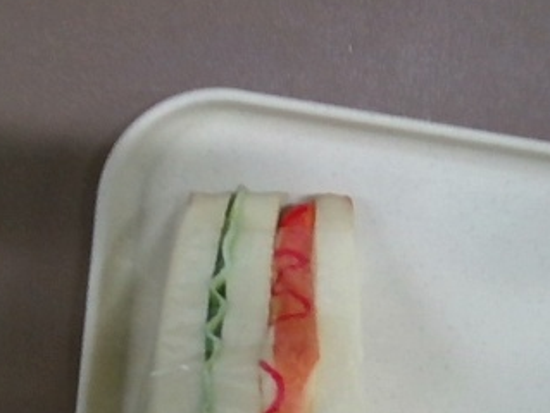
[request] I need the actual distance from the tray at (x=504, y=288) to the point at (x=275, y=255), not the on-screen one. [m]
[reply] 0.079 m
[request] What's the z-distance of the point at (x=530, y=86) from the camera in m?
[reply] 0.206 m
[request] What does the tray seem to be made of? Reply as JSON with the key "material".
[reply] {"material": "plastic"}
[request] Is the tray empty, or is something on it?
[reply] Something is on it
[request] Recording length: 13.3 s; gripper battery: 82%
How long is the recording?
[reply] The recording is 13.3 s long.
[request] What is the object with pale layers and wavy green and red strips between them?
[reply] It is a sandwich.
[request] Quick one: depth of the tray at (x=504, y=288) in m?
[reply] 0.210 m
